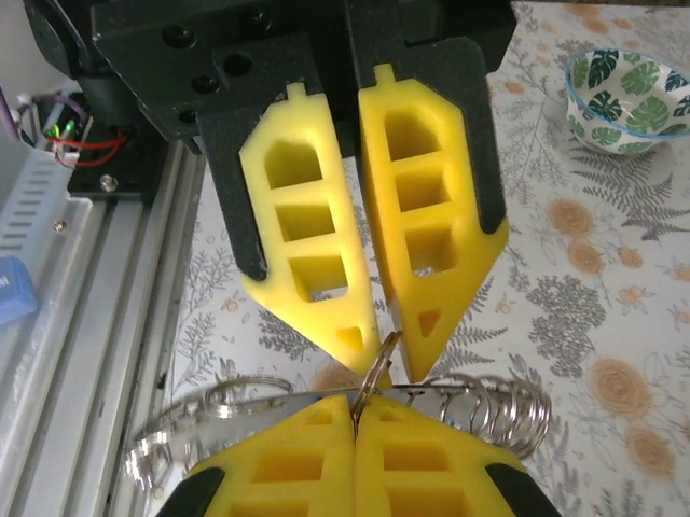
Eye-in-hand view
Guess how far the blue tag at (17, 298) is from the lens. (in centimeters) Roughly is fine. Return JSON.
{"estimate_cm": 28}

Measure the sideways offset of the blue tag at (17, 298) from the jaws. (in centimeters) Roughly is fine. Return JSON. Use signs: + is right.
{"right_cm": -22}

